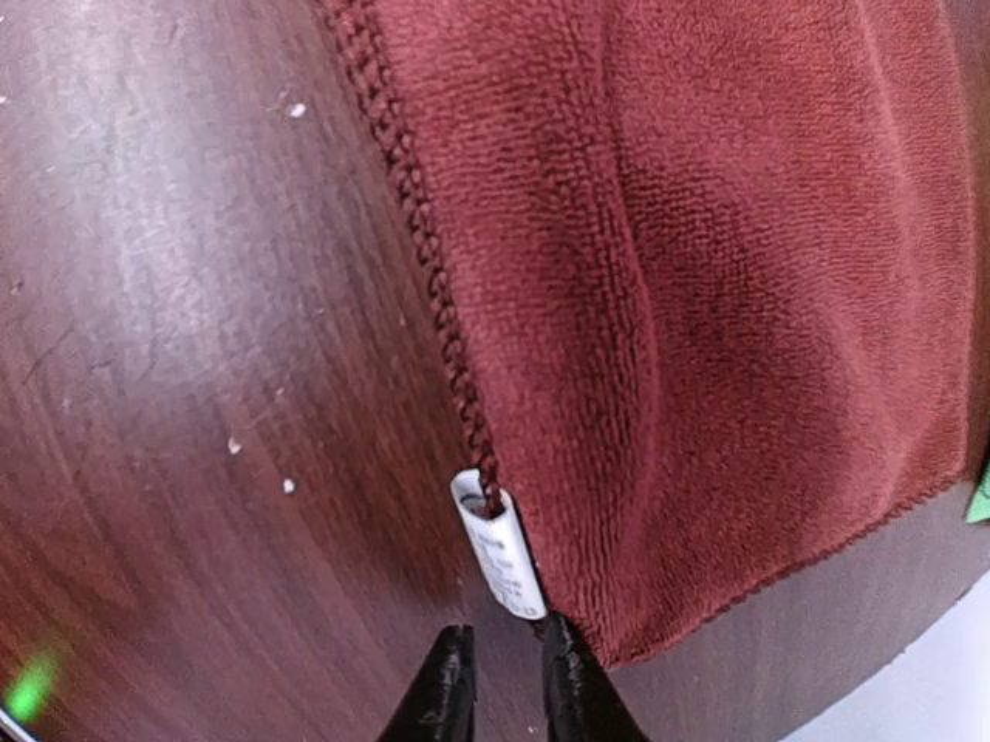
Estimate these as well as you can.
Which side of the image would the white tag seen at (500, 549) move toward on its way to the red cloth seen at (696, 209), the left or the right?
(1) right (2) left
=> 1
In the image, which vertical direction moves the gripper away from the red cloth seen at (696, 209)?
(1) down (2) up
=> 1
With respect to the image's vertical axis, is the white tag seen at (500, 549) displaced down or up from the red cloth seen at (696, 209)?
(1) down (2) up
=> 1
